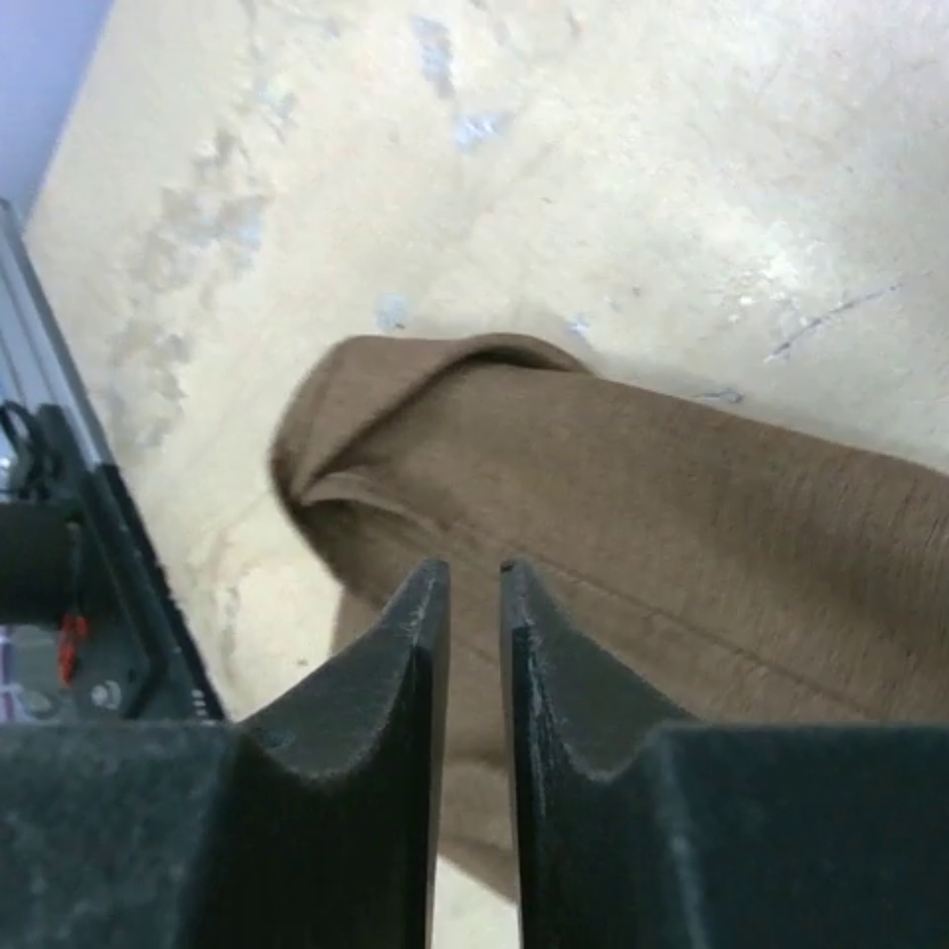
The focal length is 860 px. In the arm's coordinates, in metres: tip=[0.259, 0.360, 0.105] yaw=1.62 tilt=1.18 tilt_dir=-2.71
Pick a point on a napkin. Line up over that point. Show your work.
Napkin: at (855, 556)
Spot straight below the gripper: (720, 585)
Gap right in the image ≈ 0.035 m
Gap up in the image ≈ 0.005 m
Image right, in the arm's axes = (cos(yaw), sin(yaw)) = (cos(1.62), sin(1.62)) = (-0.049, 0.999)
Image up, in the arm's axes = (-sin(yaw), cos(yaw)) = (-0.999, -0.049)
Move = gap right · image right + gap up · image up = 0.035 · (-0.049, 0.999) + 0.005 · (-0.999, -0.049) = (-0.007, 0.035) m
Goal = tip + move = (0.259, 0.360) + (-0.007, 0.035) = (0.252, 0.395) m
Length of the move = √((-0.007)² + 0.035²) = 0.036 m
Lined up before moving (within 0.02 m)? 0.036 ≥ 0.02, so no
